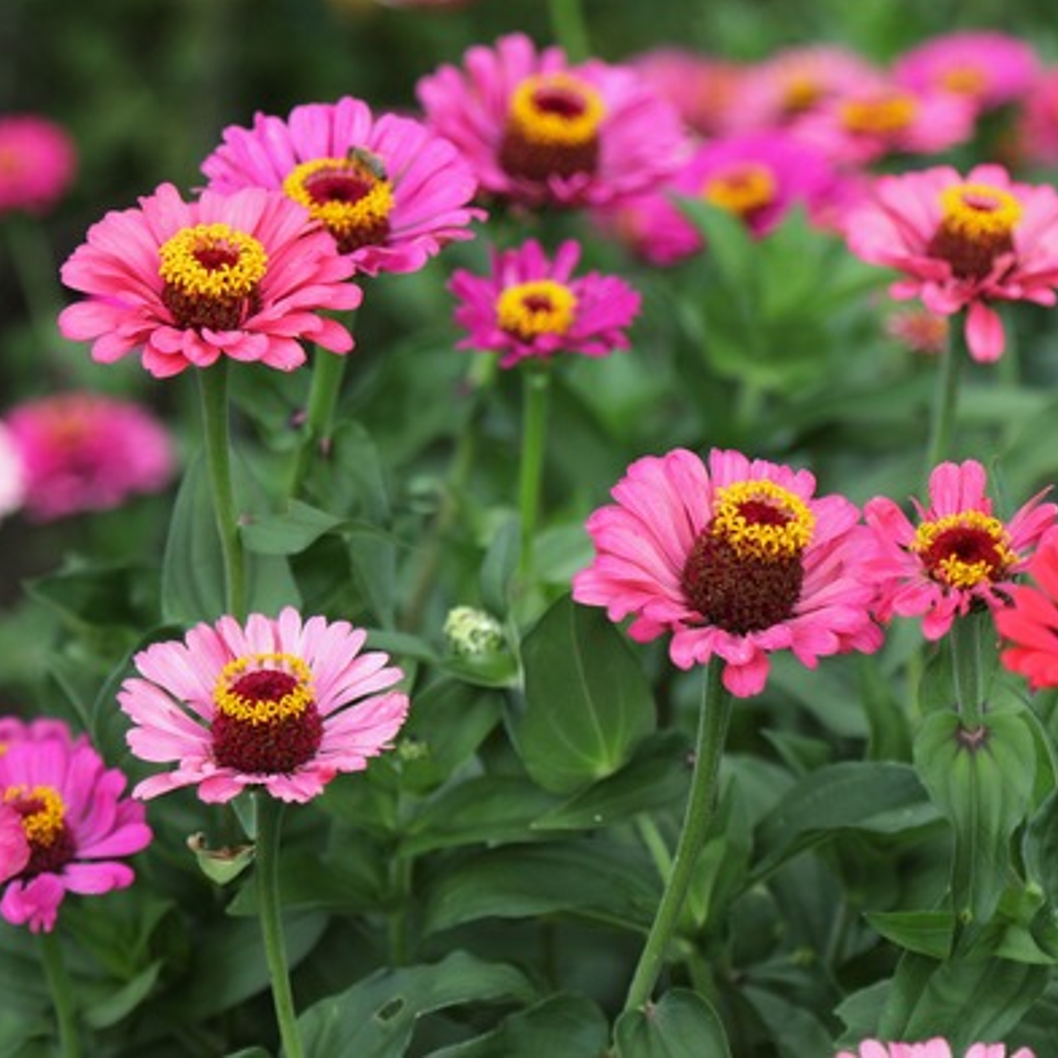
<question>Taking depth into account, what's the distance between the green stem at (687,838) and the flower center disc at (749,558)?
A. 1.0 cm
B. 5.7 cm
C. 3.2 cm
D. 1.8 cm</question>
<answer>B</answer>
<question>Tell me how far into the scene pixel (329,184) sits, measured from the camera.
A. 145.1 cm
B. 65.0 cm
C. 97.1 cm
D. 216.8 cm</question>
<answer>B</answer>
<question>From the viewpoint of this shot, is the flower center disc at (749,558) under 100 cm away?
A. No
B. Yes</question>
<answer>B</answer>
<question>If I'm looking through this camera, how far away is the green stem at (687,838)?
A. 255.8 cm
B. 125.5 cm
C. 61.6 cm</question>
<answer>C</answer>
<question>Depth of pixel (222,658) from the viewer?
A. 35.7 cm
B. 61.4 cm</question>
<answer>B</answer>
<question>Determine whether pixel (332,141) is positioned at a distance of less than 100 cm from the camera.
A. No
B. Yes</question>
<answer>B</answer>
<question>Please report the distance between the lens and pixel (448,825).
A. 67.1 cm
B. 19.2 cm
C. 125.2 cm
D. 35.9 cm</question>
<answer>A</answer>
